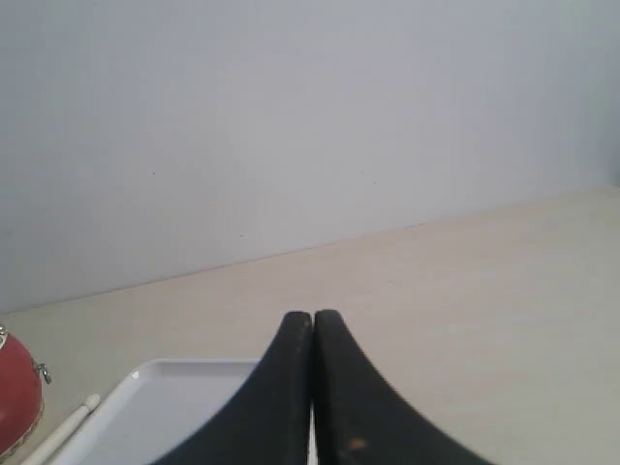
finger alignment to the tray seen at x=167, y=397 ... left 133 mm, then down 250 mm
shift to point the fingers at the drumstick ... left 222 mm, then down 270 mm
delta to the red drum (gripper frame) ... left 269 mm, then down 234 mm, then forward 271 mm
fingertip plane to the drumstick ... 255 mm
